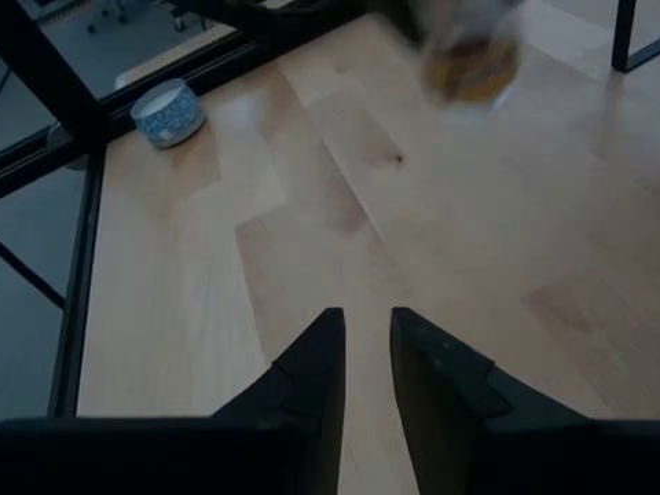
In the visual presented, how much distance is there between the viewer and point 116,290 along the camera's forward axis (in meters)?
0.320

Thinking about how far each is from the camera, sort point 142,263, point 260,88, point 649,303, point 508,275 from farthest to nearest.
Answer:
point 260,88 → point 142,263 → point 508,275 → point 649,303

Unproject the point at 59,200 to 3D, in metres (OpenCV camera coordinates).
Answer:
(-0.295, -0.052, 0.482)

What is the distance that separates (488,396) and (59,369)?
30.4cm

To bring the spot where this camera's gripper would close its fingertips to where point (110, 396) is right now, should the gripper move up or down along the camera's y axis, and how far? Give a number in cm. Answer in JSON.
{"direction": "down", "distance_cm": 6.9}

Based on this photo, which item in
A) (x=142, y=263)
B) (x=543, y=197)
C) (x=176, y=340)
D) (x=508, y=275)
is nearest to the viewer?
(x=508, y=275)

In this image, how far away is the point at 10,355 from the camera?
5.010 feet

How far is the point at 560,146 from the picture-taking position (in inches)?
10.46

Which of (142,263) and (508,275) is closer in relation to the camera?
(508,275)

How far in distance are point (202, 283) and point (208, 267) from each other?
1.3 cm

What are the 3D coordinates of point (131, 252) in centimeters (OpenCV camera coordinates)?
(-15.4, 0.4, 34.3)

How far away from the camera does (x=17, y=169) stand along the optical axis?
477 mm

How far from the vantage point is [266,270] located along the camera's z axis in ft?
0.925

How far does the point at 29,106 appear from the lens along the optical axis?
3272 mm

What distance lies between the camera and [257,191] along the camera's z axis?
33.8cm

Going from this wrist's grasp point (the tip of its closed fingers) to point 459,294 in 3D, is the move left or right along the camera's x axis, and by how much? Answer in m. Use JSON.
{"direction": "right", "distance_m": 0.056}

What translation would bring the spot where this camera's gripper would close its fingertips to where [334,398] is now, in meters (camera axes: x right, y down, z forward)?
(-0.009, 0.004, -0.042)

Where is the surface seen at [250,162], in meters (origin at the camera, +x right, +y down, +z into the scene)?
(-0.065, -0.069, 0.366)

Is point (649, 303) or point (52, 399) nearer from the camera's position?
point (649, 303)

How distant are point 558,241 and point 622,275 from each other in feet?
0.107

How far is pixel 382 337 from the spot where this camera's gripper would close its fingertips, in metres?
0.119

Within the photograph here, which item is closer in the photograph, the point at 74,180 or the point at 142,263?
the point at 142,263

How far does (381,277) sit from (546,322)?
85mm

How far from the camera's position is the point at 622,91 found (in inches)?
10.93

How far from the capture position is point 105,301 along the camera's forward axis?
31.6cm

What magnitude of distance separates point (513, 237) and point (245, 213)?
0.600ft

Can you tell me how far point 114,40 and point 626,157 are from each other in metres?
3.759
